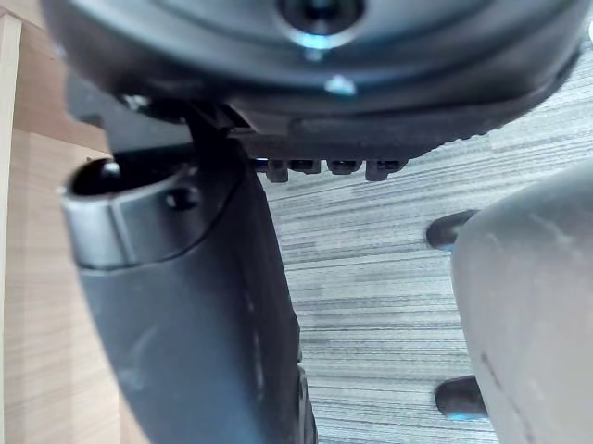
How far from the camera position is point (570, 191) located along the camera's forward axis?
0.101 metres

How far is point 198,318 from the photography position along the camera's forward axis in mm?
61

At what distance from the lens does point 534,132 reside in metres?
0.501

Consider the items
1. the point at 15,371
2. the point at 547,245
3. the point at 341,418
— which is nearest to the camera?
the point at 547,245

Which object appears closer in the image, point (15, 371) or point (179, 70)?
point (179, 70)

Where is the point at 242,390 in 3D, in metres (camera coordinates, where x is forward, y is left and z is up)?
(0.069, 0.015, -0.041)

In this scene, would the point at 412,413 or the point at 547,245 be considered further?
the point at 412,413

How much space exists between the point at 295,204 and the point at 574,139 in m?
0.542

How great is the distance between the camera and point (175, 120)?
5.0cm

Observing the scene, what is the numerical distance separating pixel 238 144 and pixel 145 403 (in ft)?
0.209

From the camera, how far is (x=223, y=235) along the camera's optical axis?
0.191 ft

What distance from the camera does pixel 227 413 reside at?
0.069 meters

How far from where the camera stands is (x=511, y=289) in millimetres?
111

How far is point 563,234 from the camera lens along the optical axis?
0.096 metres

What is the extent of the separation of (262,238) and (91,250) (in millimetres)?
38

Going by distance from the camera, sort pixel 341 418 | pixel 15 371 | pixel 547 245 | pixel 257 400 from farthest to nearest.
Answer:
pixel 341 418 > pixel 15 371 > pixel 547 245 > pixel 257 400

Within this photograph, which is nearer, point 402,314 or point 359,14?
point 359,14

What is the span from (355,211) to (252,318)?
56.8cm

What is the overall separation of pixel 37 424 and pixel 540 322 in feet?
1.828

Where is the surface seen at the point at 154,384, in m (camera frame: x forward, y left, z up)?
(0.064, 0.034, -0.036)

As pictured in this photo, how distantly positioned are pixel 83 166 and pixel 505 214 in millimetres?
147

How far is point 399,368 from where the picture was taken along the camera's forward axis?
56.8 cm

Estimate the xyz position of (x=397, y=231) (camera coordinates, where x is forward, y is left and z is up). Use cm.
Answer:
(58.4, -19.8, -1.1)
